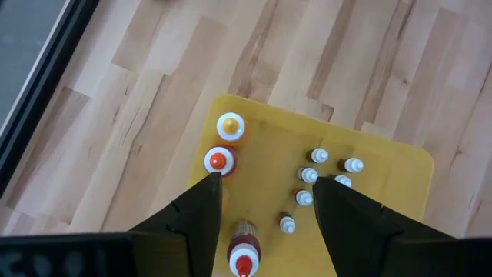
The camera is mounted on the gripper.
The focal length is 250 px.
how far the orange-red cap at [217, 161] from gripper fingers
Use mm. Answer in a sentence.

The separation between the fingertips and the orange-red cap at [217, 161] measures 125 mm.

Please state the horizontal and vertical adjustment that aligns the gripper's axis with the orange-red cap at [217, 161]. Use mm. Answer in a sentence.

To center the orange-red cap at [217, 161] on the tool axis, the gripper moves 38 mm left and 40 mm down.

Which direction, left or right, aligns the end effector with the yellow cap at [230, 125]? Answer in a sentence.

The yellow cap at [230, 125] lies to the gripper's left.

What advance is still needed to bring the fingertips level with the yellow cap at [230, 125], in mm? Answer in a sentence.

Counting only the direction the gripper points, the yellow cap at [230, 125] is ahead of the jaw tips by 128 mm.

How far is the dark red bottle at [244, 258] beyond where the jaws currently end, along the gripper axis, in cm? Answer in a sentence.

In the pointing direction, the distance still to close between the jaws and the dark red bottle at [244, 258] is 8.0 cm.

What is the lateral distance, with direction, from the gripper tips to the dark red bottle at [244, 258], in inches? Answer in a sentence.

To line the gripper up with the dark red bottle at [244, 258], it needs to move 0.6 in left.

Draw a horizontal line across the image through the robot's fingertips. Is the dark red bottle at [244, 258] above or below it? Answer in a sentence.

The dark red bottle at [244, 258] appears below the robot's fingertips in the image.

